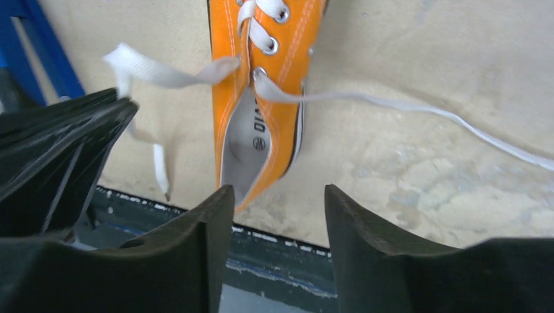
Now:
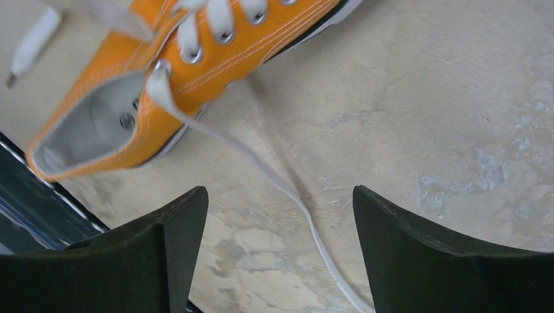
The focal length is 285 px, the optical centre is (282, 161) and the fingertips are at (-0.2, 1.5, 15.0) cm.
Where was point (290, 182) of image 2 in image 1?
[417, 101]
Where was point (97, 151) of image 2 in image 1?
[254, 176]
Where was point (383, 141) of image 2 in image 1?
out of view
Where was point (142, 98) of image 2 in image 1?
[259, 105]
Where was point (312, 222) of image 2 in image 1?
[465, 122]
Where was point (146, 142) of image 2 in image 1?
[281, 142]
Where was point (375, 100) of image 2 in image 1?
out of view
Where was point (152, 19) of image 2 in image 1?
[230, 51]
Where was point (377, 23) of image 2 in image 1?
out of view
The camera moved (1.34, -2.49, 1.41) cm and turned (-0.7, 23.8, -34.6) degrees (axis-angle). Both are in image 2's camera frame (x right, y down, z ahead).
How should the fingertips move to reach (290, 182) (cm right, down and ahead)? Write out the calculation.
In image 1: (417, 101)
Lens distortion: small
With the camera's turn undone = (417, 101) rotated by (0.7, -23.8, 34.6) degrees = (306, 150)
Shift in y = 150 - 182 = -32 px
Pixels from centre = 150 - 161 = -11 px
Depth = (focal length * move down - pixels from centre * move ahead) / shift = (285 * (-2.49) - (-11) * 1.41) / (-32) = (-709.65 - (-15.51)) / (-32) = -694.14 / (-32) = 21.7 cm
Right of the camera = (x - centre x) * depth / focal length = (290 - 282) * 21.7 / 285 = 0.6 cm
Down from the camera = (y - centre y) * depth / focal length = (182 - 161) * 21.7 / 285 = 1.6 cm
From the fingertips = (right, down, depth) - fingertips = (0.6, 1.6, 21.7) - (-0.2, 1.5, 15.0) = (0.8, 0.1, 6.7) cm
Would closing now pinch that exact spot? no
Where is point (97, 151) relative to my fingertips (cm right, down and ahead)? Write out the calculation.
In image 1: (254, 176)
Lens distortion: small
With the camera's turn undone = (254, 176) rotated by (0.7, -23.8, 34.6) degrees = (126, 115)
Shift in y = 115 - 151 = -36 px
Pixels from centre = 115 - 161 = -46 px
Depth = (focal length * move down - pixels from centre * move ahead) / shift = (285 * (-2.49) - (-46) * 1.41) / (-36) = (-709.65 - (-64.86)) / (-36) = -644.79 / (-36) = 17.9 cm
Right of the camera = (x - centre x) * depth / focal length = (97 - 282) * 17.9 / 285 = -11.6 cm
Down from the camera = (y - centre y) * depth / focal length = (151 - 161) * 17.9 / 285 = -0.6 cm
From the fingertips = (right, down, depth) - fingertips = (-11.6, -0.6, 17.9) - (-0.2, 1.5, 15.0) = (-11.4, -2.1, 2.9) cm
Would closing now pinch that exact spot? no
